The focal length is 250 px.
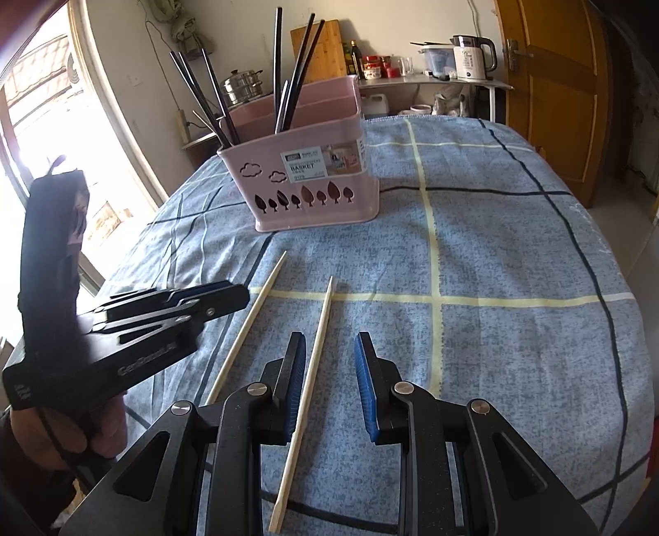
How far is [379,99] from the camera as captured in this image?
117.2 cm

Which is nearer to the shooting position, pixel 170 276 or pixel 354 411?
pixel 354 411

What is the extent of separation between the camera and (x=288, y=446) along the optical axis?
13.3 cm

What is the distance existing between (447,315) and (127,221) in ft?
13.730

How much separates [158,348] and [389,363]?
10.5 cm

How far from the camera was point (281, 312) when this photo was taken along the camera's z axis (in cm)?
20.4

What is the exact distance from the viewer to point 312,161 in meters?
0.216

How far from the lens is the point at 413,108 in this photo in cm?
121.7

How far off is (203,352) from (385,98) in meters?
1.524

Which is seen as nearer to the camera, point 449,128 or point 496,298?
point 496,298

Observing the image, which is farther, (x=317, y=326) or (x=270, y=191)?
(x=270, y=191)

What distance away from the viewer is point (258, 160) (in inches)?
8.69

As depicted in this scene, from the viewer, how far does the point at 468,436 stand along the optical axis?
0.056 meters

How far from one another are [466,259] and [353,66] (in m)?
1.518

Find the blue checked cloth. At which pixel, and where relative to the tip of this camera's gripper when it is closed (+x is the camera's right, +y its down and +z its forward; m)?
(515, 256), offset (0.159, -0.054, 0.044)

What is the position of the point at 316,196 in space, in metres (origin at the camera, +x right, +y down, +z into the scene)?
(-0.012, -0.082, 0.248)

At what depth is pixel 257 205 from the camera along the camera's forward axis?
0.270m

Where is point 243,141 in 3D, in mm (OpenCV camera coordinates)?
(-95, -152, 246)
